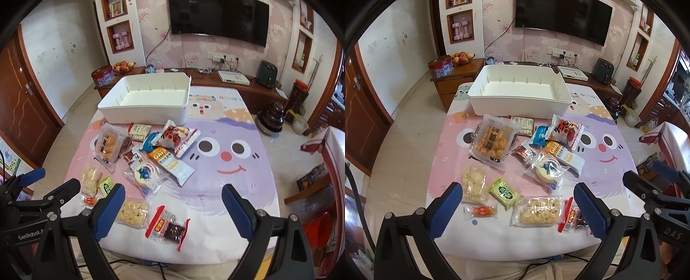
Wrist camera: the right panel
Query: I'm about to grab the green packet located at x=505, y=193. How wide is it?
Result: Approximately 4.1 centimeters.
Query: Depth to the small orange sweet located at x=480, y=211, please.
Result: Approximately 24.3 centimeters.
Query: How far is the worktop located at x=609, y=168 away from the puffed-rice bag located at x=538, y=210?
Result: Approximately 25.4 centimeters.
